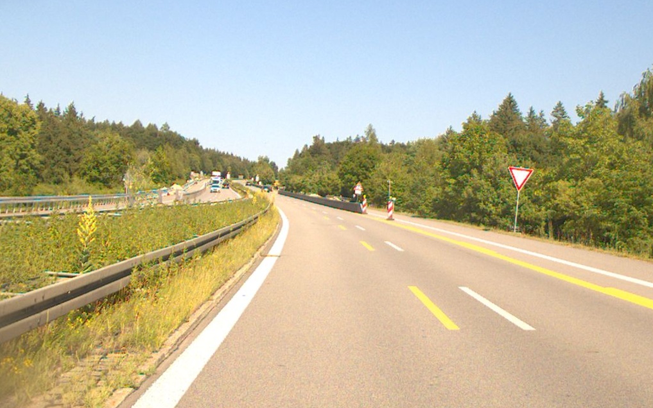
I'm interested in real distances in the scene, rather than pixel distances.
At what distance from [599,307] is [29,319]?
28.9 ft

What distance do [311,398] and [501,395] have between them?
4.82 ft

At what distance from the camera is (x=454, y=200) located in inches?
3090

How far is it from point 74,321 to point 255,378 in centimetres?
172

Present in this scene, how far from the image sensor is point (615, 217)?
143 feet

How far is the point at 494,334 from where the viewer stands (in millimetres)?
11388

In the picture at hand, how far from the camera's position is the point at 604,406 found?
293 inches

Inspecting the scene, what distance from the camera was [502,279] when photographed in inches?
751

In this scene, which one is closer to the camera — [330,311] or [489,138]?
[330,311]

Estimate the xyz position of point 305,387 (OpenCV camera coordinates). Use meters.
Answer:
(-0.16, 1.40, 8.30)

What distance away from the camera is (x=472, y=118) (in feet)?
239

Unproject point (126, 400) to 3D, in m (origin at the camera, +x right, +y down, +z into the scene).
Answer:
(-1.47, 1.38, 7.69)

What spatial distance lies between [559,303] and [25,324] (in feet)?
29.1

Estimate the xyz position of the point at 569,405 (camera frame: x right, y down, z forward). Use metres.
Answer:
(1.76, 1.39, 7.47)

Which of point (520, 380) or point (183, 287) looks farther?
point (183, 287)

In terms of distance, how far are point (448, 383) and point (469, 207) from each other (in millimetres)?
61657

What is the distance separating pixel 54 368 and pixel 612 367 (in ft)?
15.7

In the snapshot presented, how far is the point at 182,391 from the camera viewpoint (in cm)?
809

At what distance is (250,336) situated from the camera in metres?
11.3

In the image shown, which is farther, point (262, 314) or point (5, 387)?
point (262, 314)

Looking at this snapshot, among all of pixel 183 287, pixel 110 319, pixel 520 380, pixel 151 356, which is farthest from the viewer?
pixel 183 287

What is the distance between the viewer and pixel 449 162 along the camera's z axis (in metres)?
71.6

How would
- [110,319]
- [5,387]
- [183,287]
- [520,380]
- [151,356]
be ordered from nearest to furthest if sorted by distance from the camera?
[5,387], [520,380], [151,356], [110,319], [183,287]
